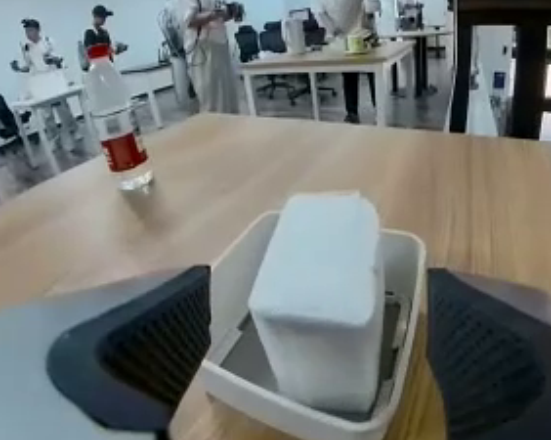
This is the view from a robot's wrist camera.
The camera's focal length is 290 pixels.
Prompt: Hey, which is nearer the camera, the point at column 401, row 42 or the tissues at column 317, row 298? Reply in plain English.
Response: Out of the point at column 401, row 42 and the tissues at column 317, row 298, closest to the camera is the tissues at column 317, row 298.

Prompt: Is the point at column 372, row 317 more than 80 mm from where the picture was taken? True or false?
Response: True

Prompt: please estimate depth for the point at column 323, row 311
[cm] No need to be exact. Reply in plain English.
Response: The distance from the camera to the point at column 323, row 311 is 12 cm.

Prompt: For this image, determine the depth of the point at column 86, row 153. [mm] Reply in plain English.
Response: The camera sees the point at column 86, row 153 at a depth of 3064 mm.

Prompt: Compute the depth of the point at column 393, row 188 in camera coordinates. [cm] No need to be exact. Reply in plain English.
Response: The z-distance from the camera to the point at column 393, row 188 is 35 cm.

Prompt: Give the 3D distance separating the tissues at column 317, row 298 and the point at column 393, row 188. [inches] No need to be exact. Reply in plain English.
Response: The direct distance between the tissues at column 317, row 298 and the point at column 393, row 188 works out to 11 in.

